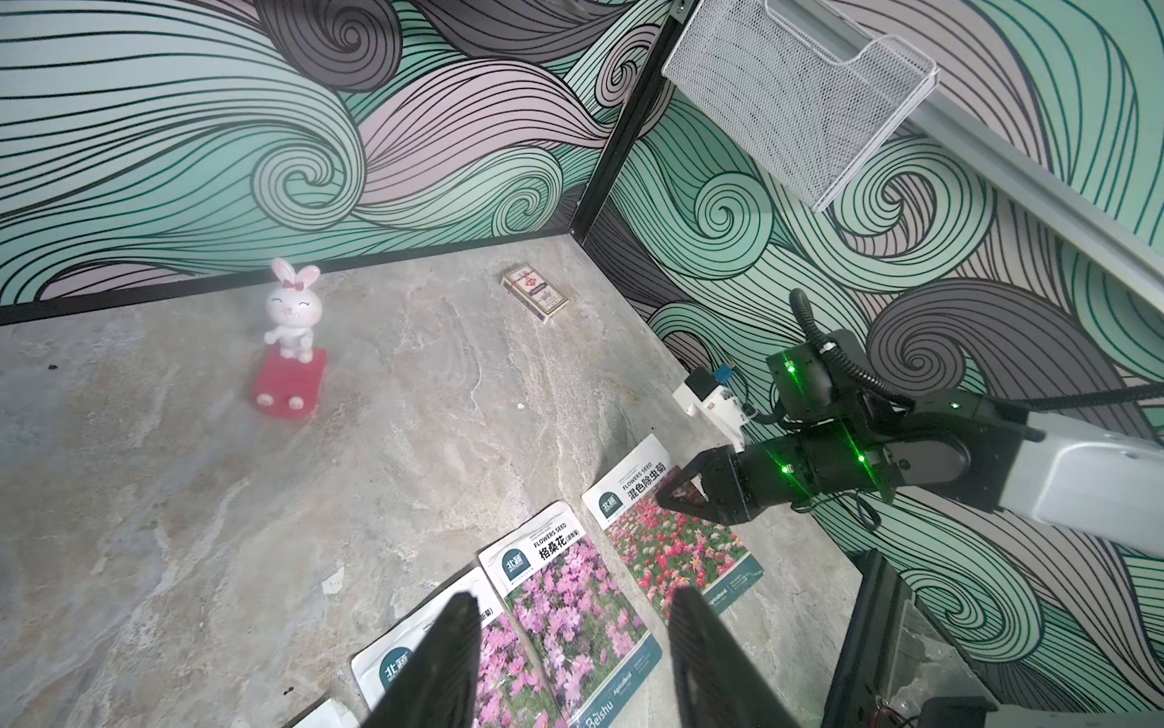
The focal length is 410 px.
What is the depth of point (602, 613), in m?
0.40
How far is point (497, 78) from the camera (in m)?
0.49
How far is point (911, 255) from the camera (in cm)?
50.4
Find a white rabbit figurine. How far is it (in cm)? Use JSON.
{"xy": [293, 304], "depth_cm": 35.2}
